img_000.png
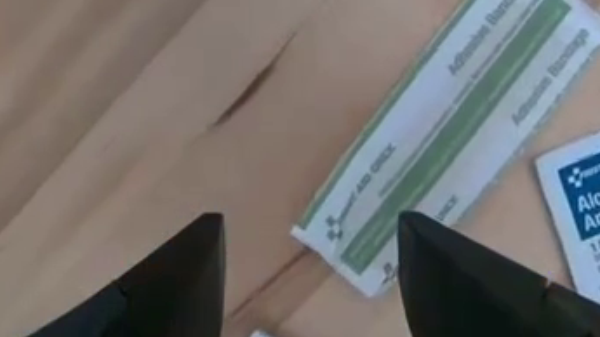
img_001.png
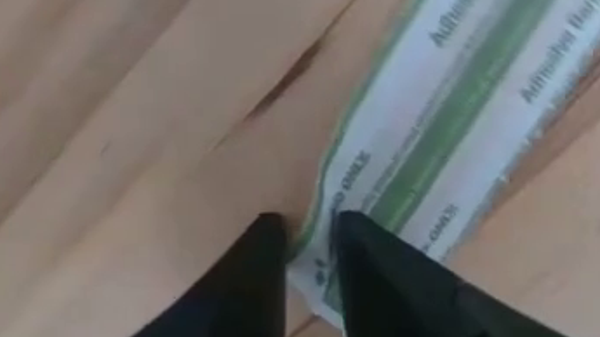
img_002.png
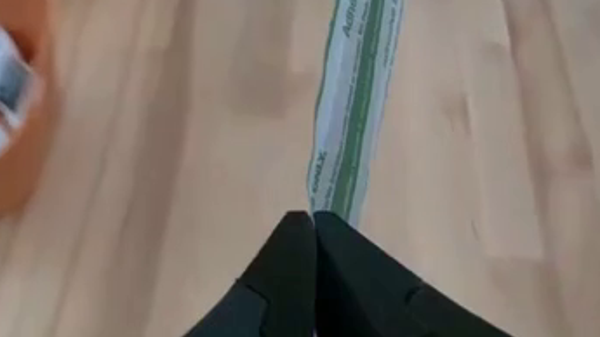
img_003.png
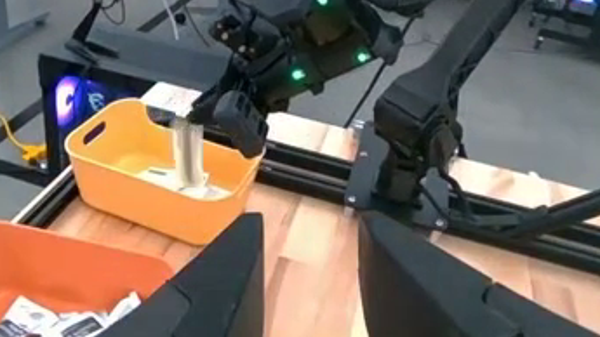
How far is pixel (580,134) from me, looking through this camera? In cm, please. 284.8 cm
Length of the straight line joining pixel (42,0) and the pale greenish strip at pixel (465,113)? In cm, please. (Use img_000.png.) 10.6 cm
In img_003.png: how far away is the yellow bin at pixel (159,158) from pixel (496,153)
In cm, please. 214.0 cm
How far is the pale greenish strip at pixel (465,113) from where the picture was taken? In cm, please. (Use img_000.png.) 14.1 cm
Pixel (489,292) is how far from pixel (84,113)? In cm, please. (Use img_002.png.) 28.8 cm
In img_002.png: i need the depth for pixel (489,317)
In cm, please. 35.2 cm
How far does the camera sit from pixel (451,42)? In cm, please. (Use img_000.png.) 13.9 cm
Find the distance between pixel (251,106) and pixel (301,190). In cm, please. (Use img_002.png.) 7.3 cm
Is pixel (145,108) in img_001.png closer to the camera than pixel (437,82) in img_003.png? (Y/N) Y
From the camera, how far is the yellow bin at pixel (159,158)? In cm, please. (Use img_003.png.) 72.3 cm
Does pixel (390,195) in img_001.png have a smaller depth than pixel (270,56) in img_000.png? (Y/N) Y
